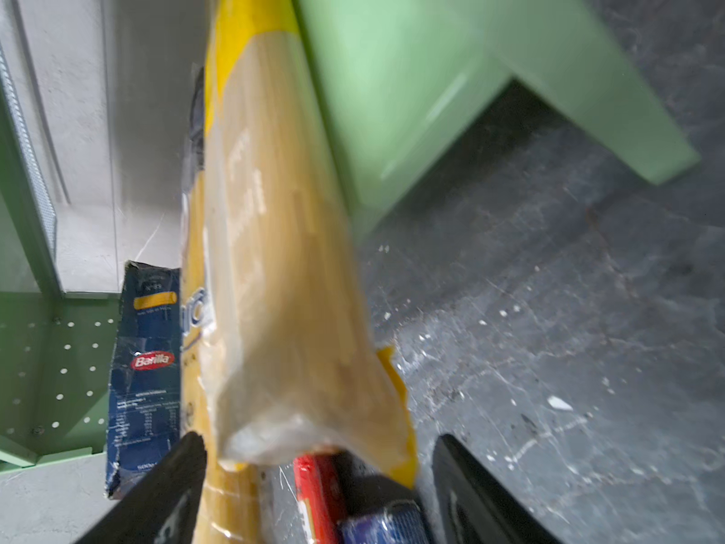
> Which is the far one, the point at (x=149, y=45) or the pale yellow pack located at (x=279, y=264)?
point at (x=149, y=45)
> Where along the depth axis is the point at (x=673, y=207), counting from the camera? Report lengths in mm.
138
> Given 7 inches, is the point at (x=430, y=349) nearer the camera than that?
No.
